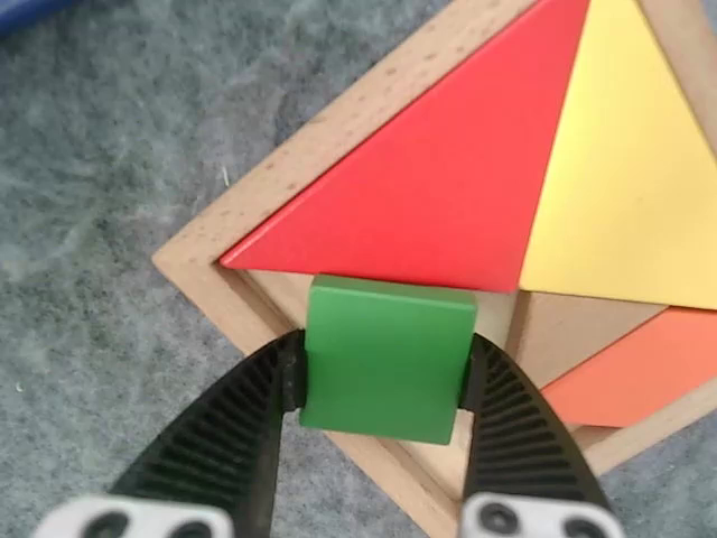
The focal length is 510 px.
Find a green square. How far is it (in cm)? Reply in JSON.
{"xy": [388, 343], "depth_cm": 11.4}
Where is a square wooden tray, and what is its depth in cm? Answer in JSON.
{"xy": [326, 136], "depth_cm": 11.7}
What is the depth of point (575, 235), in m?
0.126
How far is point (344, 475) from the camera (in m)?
0.156
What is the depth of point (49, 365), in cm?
14.0
